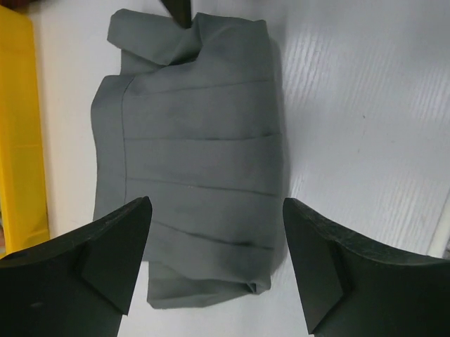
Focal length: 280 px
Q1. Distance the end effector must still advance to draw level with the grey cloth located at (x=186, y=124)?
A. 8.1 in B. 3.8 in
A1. B

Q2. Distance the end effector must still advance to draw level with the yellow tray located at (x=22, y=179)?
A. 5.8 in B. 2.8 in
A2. A

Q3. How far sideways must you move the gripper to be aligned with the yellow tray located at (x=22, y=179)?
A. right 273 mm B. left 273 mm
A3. B

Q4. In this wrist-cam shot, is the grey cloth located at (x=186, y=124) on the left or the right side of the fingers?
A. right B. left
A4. B

